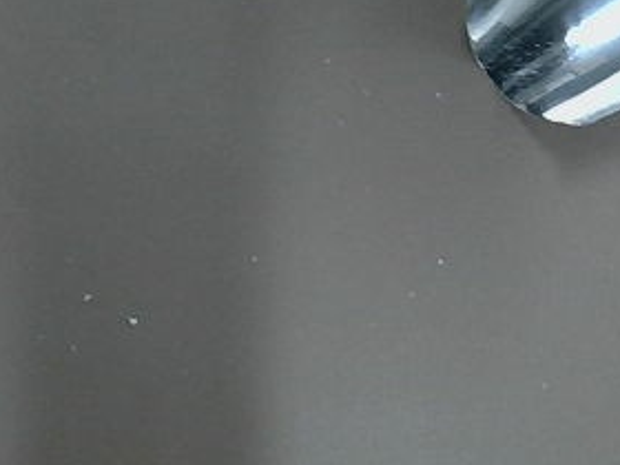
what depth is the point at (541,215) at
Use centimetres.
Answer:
37.9
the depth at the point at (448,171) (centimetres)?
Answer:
38.1
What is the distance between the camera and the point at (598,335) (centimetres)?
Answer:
37.9
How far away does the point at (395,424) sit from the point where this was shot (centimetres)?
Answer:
38.7
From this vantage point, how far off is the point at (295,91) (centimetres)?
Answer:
38.5
